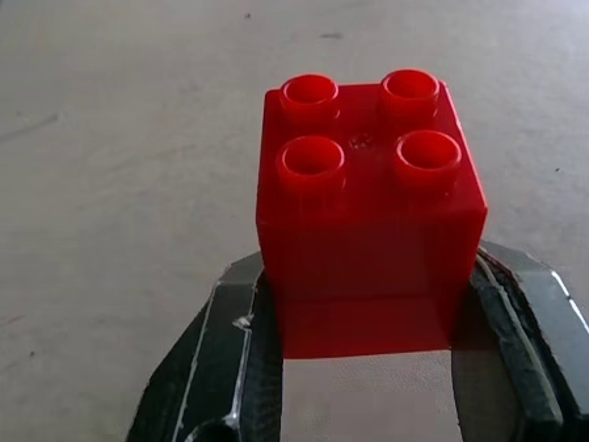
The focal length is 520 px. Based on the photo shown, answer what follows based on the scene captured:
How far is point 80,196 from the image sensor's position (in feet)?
0.601

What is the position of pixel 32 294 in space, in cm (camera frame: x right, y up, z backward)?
(-7.6, -2.1, -15.5)

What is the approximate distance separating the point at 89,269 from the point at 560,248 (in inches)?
5.33

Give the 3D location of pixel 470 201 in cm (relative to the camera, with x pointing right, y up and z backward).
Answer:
(2.4, 0.3, -7.0)

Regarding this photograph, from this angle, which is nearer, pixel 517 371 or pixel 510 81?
pixel 517 371

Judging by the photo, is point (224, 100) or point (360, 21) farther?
point (360, 21)

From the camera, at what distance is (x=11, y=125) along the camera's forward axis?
0.733 feet

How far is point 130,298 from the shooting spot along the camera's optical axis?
148 millimetres

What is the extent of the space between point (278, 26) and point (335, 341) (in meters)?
0.201

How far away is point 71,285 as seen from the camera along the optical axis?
15.5 centimetres

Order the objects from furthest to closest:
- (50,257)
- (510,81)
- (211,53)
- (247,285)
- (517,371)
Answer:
(211,53) → (510,81) → (50,257) → (247,285) → (517,371)

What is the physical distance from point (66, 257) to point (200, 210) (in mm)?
43

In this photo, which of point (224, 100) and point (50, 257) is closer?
point (50, 257)

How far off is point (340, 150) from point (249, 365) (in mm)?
32

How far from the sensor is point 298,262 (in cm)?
7.7

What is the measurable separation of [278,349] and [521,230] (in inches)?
3.56

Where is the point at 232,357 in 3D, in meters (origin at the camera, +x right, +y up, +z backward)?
(-0.008, -0.017, -0.066)

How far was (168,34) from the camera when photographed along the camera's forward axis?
26.4 cm

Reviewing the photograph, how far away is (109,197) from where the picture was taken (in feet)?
0.594

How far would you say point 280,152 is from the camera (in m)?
0.075

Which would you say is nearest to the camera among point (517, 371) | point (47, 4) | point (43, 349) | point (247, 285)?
point (517, 371)

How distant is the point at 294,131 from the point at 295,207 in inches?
0.67

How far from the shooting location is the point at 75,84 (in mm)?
241
